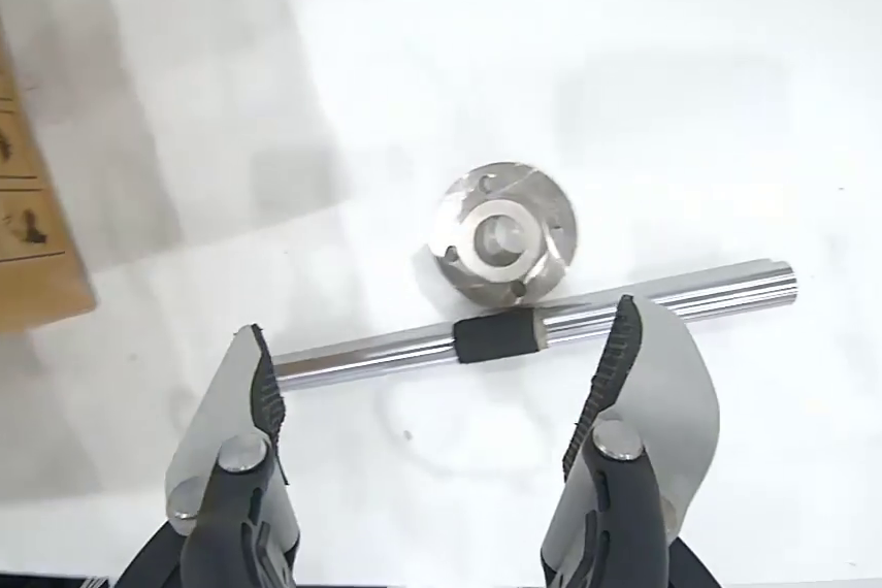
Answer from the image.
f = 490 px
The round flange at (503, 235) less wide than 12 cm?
yes

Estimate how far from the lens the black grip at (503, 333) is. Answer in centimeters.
19.5 cm

